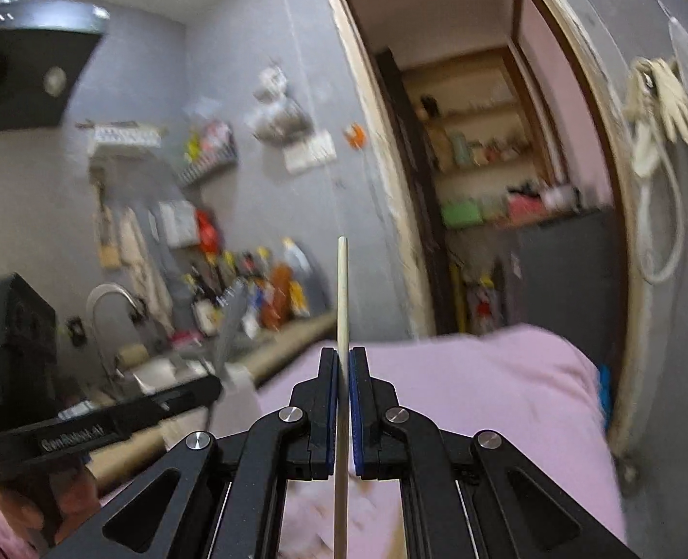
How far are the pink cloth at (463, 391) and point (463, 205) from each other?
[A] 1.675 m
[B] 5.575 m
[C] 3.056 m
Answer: [A]
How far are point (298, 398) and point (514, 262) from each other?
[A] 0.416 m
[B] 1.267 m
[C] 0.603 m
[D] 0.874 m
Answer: [B]
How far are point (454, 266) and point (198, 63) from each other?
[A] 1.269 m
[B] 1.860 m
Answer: [B]
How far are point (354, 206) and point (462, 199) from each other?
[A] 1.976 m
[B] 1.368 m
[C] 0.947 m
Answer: [B]
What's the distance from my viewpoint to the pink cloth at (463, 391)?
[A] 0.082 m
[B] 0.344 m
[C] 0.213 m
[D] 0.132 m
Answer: [B]
